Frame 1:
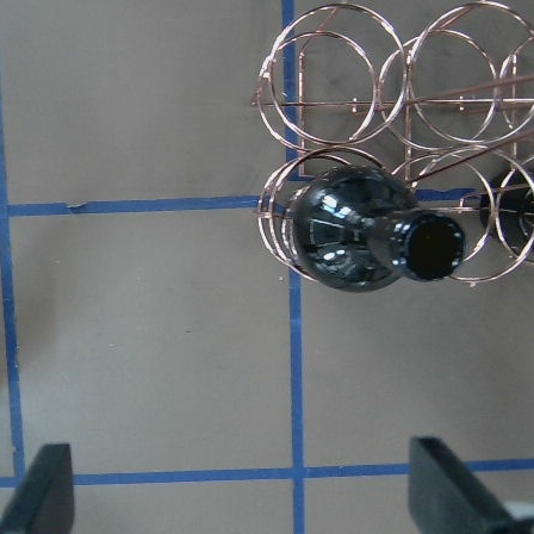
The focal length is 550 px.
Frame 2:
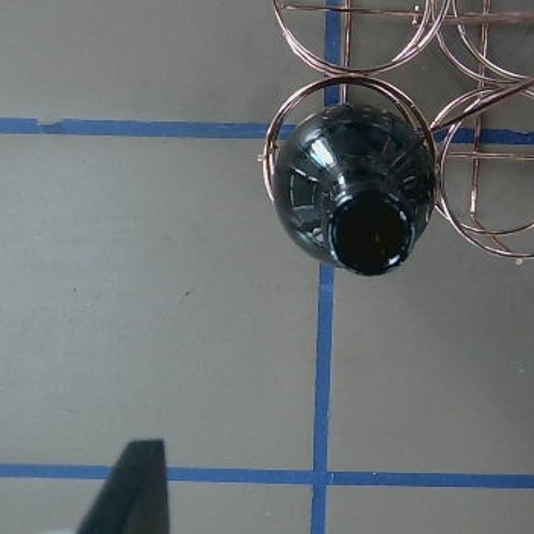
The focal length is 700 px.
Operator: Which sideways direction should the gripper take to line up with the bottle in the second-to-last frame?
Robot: right
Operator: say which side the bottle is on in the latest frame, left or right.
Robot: right
